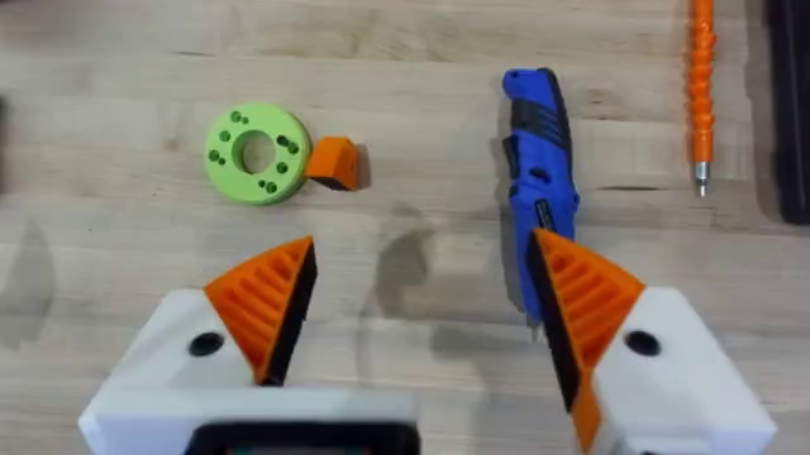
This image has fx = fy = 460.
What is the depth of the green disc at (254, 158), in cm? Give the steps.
Physical size ≈ 8.6 cm
Edge pixels: (246, 202), (266, 104)
Size in pixels = √((266 - 246)² + (202 - 104)²) = 100 px
Distance from the camera = focal length × physical size / size in pixels = 460 × 8.6 / 100 = 39.6 cm
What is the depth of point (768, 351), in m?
0.386
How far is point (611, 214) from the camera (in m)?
0.397
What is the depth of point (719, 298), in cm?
38.9
